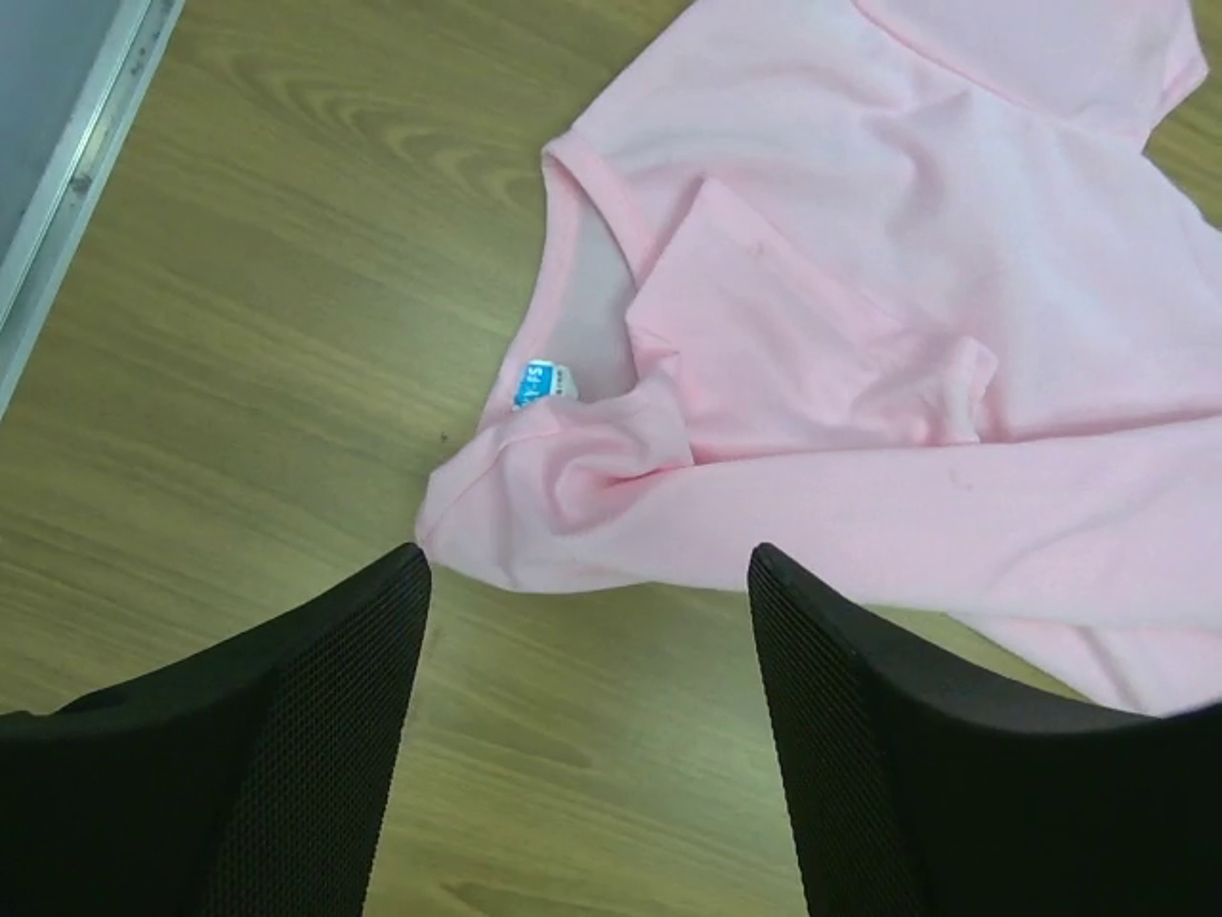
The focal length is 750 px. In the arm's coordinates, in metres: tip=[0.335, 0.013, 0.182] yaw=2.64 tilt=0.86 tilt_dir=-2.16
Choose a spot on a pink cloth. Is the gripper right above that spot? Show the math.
Pink cloth: pixel (875, 304)
Going straight down, the gripper lands at: (561, 509)
Gap right in the picture: about 0.135 m
Gap up in the picture: about 0.086 m
Picture right, in the arm's axes = (cos(yaw), sin(yaw)) = (cos(2.64), sin(2.64)) = (-0.877, 0.481)
Picture up, in the arm's axes = (-sin(yaw), cos(yaw)) = (-0.481, -0.877)
Move = gap right * picture right + gap up * picture up = 0.135 * (-0.877, 0.481) + 0.086 * (-0.481, -0.877) = (-0.160, -0.010) m
Target = tip + move = (0.335, 0.013) + (-0.160, -0.010) = (0.175, 0.003) m
Distance to move = sqrt((-0.160)^2 + (-0.010)^2) = 0.160 m
Lined up (within 0.02 m)? 0.160 >= 0.02, so no
